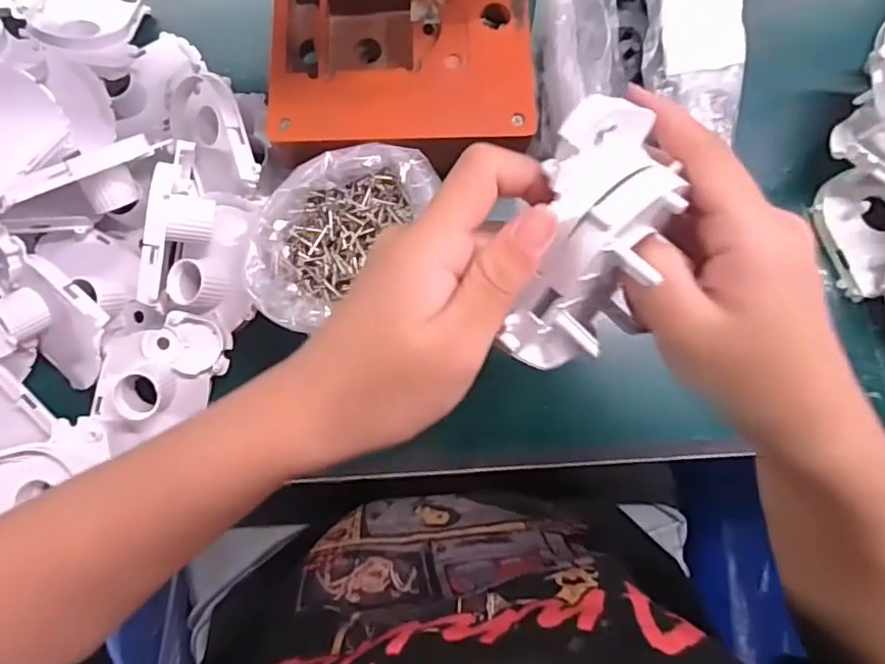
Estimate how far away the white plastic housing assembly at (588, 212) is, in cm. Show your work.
Edge pixels: (626, 98), (555, 369)
True size ≈ 9.8 cm
Size in the image = √((626 - 555)² + (369 - 98)²) = 280 px
Focal length ≈ 600 px
Distance = focal length · true size / size in the image = 600 · 9.8 / 280 = 21.0 cm
